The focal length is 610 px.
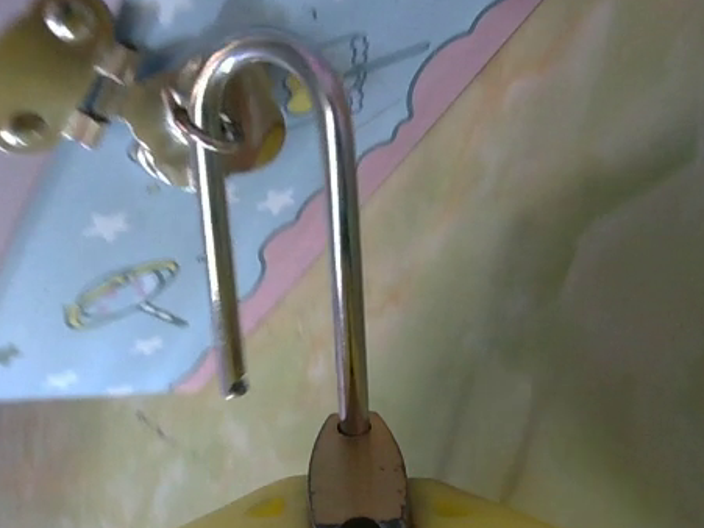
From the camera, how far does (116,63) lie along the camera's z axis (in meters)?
0.079

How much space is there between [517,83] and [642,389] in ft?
0.171

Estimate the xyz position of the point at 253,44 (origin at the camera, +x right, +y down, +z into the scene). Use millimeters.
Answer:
(-12, -27, 74)

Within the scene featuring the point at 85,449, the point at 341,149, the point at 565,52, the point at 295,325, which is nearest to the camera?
the point at 341,149

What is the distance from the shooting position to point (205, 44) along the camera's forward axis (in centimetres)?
8.2

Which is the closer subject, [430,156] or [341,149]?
[341,149]

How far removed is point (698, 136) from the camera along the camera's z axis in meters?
0.081

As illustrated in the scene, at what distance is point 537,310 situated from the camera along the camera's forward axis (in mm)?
94

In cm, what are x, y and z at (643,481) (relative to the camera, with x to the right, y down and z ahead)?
(4.0, 3.0, 8.1)

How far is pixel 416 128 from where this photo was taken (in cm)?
11.2

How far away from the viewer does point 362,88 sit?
0.100m

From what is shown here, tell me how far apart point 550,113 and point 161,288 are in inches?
3.14

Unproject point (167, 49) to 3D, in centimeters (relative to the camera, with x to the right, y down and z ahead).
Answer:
(-2.5, -2.9, 8.1)

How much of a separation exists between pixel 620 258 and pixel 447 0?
4.7cm

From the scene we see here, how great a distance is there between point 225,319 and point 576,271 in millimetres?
53

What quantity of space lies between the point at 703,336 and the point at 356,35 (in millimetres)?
64

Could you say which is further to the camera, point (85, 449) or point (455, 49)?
point (85, 449)

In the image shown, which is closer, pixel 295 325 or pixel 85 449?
pixel 295 325

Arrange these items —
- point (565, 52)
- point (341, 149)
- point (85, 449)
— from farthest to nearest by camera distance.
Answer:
point (85, 449), point (565, 52), point (341, 149)

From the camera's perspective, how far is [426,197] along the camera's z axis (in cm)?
11.2

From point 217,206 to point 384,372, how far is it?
1.89 inches

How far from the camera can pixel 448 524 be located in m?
0.075

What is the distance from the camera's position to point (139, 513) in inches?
6.75
